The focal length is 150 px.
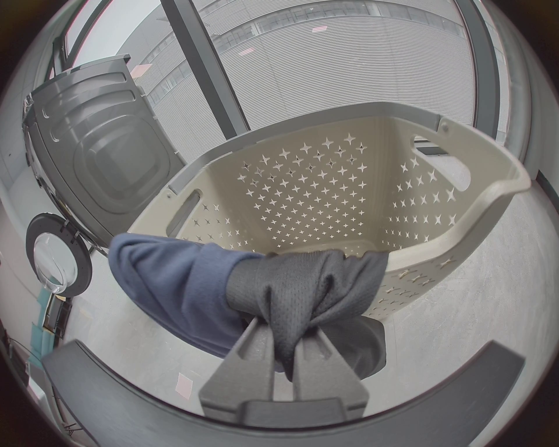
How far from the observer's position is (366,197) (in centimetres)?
30.0

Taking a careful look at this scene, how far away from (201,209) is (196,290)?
0.687ft

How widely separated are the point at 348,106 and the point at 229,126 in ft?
1.95

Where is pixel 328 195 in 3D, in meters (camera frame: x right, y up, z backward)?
(0.106, 0.059, -0.317)

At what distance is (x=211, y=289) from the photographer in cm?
8.0

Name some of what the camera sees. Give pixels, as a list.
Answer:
- dark grey mesh garment (302, 288)

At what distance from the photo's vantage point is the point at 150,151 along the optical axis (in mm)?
360

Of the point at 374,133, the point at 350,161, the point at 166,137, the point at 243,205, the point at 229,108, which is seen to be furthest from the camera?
the point at 229,108

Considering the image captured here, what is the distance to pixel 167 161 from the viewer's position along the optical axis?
42.8 centimetres

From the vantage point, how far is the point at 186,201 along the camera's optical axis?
9.00 inches

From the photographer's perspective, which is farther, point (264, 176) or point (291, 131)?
point (264, 176)

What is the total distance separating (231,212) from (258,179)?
0.09 metres

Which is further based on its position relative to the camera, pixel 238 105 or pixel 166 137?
pixel 238 105

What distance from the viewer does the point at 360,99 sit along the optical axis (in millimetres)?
544

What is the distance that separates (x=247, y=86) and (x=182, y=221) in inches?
29.77

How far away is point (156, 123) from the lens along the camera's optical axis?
369 millimetres

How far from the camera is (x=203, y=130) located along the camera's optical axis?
718 mm

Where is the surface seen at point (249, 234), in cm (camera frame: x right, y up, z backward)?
(-7.7, -2.8, -37.9)
